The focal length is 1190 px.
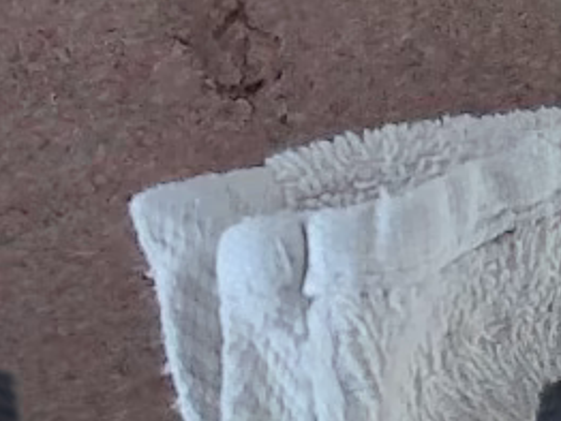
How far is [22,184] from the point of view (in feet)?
0.550

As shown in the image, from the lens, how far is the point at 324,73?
17.3 centimetres

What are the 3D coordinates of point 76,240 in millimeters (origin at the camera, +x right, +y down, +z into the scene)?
(-29, 4, 168)

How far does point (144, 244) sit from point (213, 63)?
0.096 feet

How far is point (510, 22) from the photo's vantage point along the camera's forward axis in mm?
177

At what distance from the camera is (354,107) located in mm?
174

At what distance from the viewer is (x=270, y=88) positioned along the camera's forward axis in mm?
173

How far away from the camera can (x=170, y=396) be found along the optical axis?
17.0 cm

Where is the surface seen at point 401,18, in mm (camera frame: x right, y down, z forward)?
(18, -29, 175)

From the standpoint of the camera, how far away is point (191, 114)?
0.171 m

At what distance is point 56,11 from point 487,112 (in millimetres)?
66

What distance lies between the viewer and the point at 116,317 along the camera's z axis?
0.555ft

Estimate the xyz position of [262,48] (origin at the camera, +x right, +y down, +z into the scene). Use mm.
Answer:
(-3, -24, 173)

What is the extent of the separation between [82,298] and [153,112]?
29 millimetres

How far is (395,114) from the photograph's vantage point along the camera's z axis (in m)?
0.175
